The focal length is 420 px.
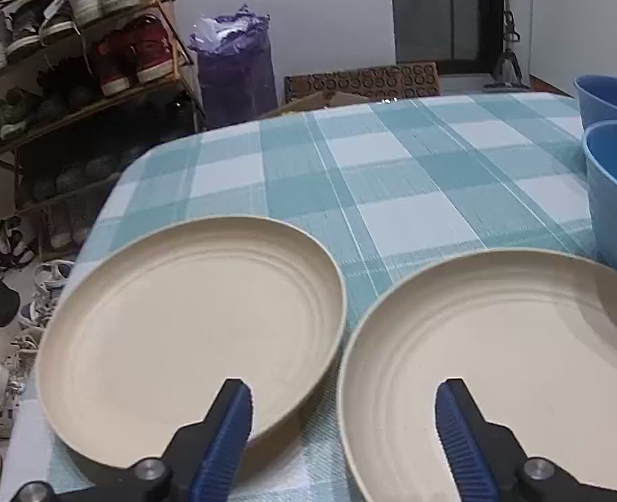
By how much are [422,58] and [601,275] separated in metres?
1.982

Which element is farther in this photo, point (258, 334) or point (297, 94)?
point (297, 94)

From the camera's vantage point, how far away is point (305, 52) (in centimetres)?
119.9

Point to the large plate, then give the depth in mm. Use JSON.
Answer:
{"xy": [537, 392], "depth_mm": 176}

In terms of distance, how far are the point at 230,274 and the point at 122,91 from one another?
0.904 meters

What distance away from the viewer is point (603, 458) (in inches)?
5.48

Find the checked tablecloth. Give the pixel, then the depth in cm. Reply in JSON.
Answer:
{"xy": [414, 181], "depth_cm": 37.0}

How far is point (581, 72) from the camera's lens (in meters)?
1.458

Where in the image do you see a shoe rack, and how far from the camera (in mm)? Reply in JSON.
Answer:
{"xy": [103, 107], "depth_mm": 981}

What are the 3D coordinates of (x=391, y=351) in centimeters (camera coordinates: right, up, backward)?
(4.1, -5.0, -20.1)

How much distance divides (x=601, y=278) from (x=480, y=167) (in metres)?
0.200

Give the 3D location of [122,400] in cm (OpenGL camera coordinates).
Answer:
(-10.8, -8.4, -21.2)

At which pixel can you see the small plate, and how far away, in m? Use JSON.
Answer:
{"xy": [189, 344], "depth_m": 0.243}

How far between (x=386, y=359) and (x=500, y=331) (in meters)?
0.068

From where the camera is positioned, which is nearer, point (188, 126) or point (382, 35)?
point (188, 126)

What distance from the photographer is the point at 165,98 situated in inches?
45.90

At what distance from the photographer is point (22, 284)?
112.7cm

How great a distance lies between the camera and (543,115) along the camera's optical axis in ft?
1.592

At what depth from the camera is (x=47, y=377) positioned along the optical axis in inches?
8.23

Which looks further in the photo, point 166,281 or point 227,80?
point 227,80

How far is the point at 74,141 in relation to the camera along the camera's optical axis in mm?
1131
